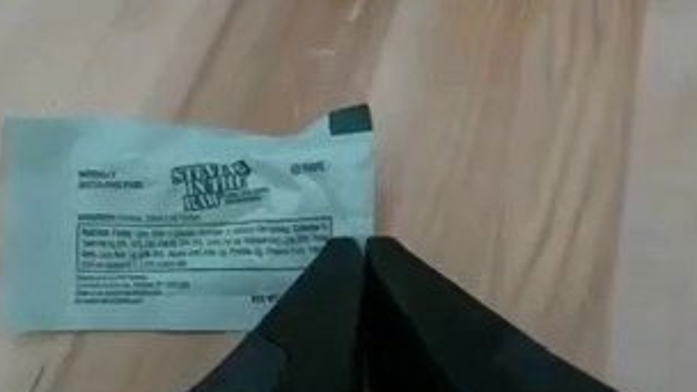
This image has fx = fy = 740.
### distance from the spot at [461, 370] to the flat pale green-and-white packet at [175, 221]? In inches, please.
2.5

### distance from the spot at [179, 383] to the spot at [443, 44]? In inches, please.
2.9

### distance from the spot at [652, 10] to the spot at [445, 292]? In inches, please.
2.8

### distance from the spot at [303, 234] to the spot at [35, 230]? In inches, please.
1.8

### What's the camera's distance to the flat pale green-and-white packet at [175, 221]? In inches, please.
4.7

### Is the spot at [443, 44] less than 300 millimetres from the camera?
yes

